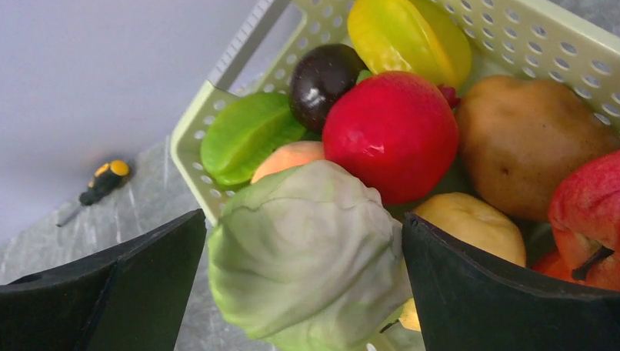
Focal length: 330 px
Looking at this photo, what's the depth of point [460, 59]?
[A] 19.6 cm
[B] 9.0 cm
A
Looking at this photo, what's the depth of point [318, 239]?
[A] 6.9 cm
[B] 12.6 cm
B
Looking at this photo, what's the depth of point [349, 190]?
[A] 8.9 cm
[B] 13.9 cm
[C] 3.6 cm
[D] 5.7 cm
B
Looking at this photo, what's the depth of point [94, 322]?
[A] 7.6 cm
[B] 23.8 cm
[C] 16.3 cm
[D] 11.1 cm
A
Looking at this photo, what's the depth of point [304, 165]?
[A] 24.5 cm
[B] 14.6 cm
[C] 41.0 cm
B
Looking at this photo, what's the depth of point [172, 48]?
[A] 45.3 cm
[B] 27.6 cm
B
